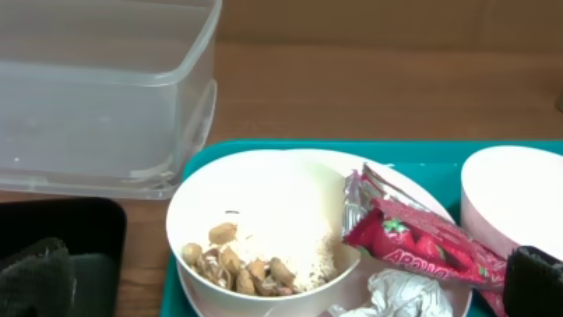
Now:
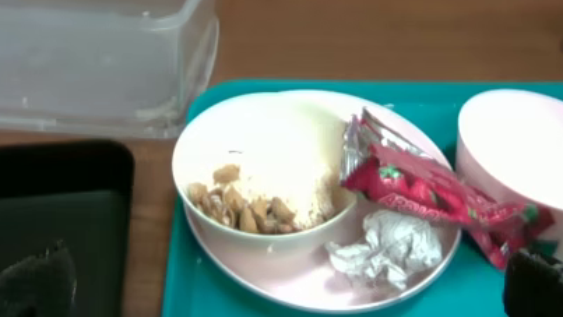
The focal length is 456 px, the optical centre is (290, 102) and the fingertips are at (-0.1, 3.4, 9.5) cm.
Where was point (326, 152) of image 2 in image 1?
[327, 211]
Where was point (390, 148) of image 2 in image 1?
[393, 203]
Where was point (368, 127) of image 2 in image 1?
[369, 183]
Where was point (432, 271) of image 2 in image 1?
out of view
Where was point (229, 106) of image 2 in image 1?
[228, 163]
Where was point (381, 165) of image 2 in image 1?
[385, 219]
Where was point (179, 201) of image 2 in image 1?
[173, 263]
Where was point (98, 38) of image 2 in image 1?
[95, 93]
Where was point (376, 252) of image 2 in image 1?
[383, 316]
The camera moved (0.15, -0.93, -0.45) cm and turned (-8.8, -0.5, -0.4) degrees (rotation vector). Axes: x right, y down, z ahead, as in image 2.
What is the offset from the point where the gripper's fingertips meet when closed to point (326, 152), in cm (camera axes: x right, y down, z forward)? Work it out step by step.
In image 1: (327, 211)
Lens distortion: small
With the camera's turn undone = (327, 211) rotated by (8.8, 0.5, 0.4) degrees = (330, 139)
Disparity in y = 139 − 152 = -13 px
Pixels from centre = 139 − 102 = 37 px
Depth = (focal length × move down − pixels from centre × move ahead) / disparity = (456 × (-0.93) − 37 × (-0.45)) / (-13) = (-424.08 − (-16.65)) / (-13) = -407.43 / (-13) = 31.3 cm
Right of the camera = (x − centre x) × depth / focal length = (326 − 290) × 31.3 / 456 = 2.5 cm
Down from the camera = (y − centre y) × depth / focal length = (152 − 102) × 31.3 / 456 = 3.4 cm
Offset = (right, down, depth) − fingertips = (2.5, 3.4, 31.3) − (-0.1, 3.4, 9.5) = (2.6, 0.0, 21.8) cm
If I closed now, would that point be between the fingertips? no
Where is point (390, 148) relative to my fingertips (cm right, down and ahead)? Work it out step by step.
In image 1: (393, 203)
Lens distortion: small
With the camera's turn undone = (393, 203) rotated by (8.8, 0.5, 0.4) degrees = (394, 132)
Disparity in y = 132 − 148 = -16 px
Pixels from centre = 132 − 102 = 30 px
Depth = (focal length × move down − pixels from centre × move ahead) / disparity = (456 × (-0.93) − 30 × (-0.45)) / (-16) = (-424.08 − (-13.5)) / (-16) = -410.58 / (-16) = 25.7 cm
Right of the camera = (x − centre x) × depth / focal length = (390 − 290) × 25.7 / 456 = 5.6 cm
Down from the camera = (y − centre y) × depth / focal length = (148 − 102) × 25.7 / 456 = 2.6 cm
Offset = (right, down, depth) − fingertips = (5.6, 2.6, 25.7) − (-0.1, 3.4, 9.5) = (5.7, -0.8, 16.2) cm
If I closed now, would that point be between the fingertips? no
